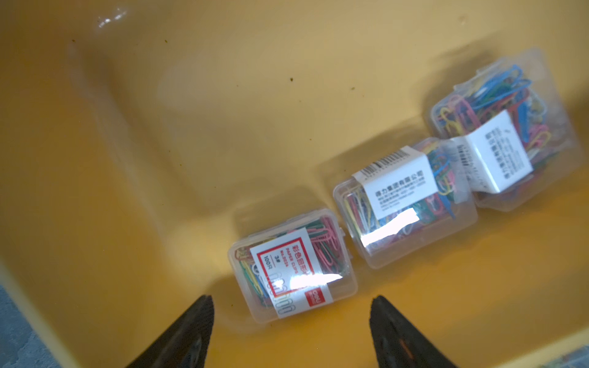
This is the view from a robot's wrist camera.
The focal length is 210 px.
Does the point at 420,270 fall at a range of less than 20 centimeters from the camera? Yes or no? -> Yes
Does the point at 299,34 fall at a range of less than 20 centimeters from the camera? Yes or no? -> Yes
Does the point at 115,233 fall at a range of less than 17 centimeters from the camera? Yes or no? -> Yes
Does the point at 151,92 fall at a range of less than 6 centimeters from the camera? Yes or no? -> No
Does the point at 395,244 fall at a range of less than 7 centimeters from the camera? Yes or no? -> No
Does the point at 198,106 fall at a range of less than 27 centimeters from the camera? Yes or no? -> Yes
